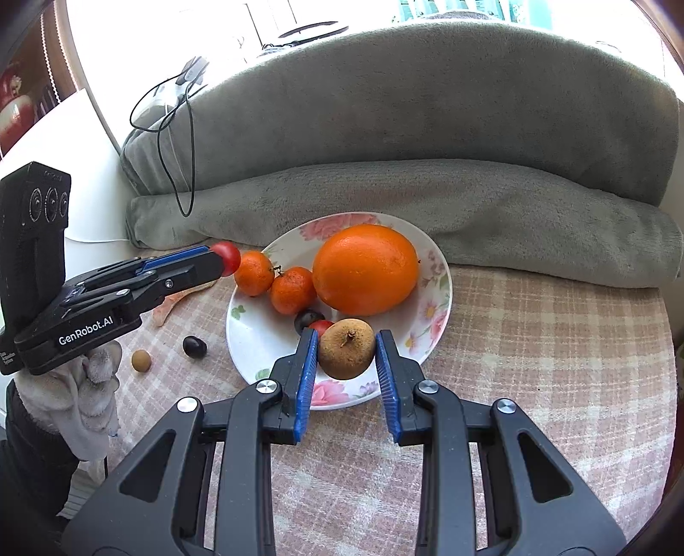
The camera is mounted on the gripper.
Operator: Which of the spot at pixel [252, 78] and the spot at pixel [356, 281] is at the front, depth-wise?
[1] the spot at pixel [356, 281]
[2] the spot at pixel [252, 78]
Robot: 1
Operator: How far does the spot at pixel [356, 281] sit from the spot at pixel [484, 66]?
[1] 36.7 cm
[2] 18.5 cm
Robot: 2
Operator: Work out how much farther the spot at pixel [476, 239] lies from the camera than the spot at pixel [495, 67] does.
[1] 15.1 cm
[2] 7.5 cm
[3] 3.7 cm
Robot: 2
Operator: Quick sanity check: the spot at pixel [484, 66] more than 6.2 cm out from the camera?
[1] No
[2] Yes
Robot: 2
Operator: What's the 3D distance the spot at pixel [252, 78] to the spot at pixel [550, 310]?
[1] 10.8 cm
[2] 33.8 cm
[3] 15.8 cm
[4] 23.1 cm
Robot: 2
Operator: If I'm looking through this camera, how far away is the spot at pixel [550, 310]?
[1] 16.2 cm
[2] 32.0 cm
Robot: 1
Operator: How far is the spot at pixel [405, 314] from where the picture was taken?
[1] 18.3 cm
[2] 39.9 cm
[3] 8.4 cm
Robot: 1
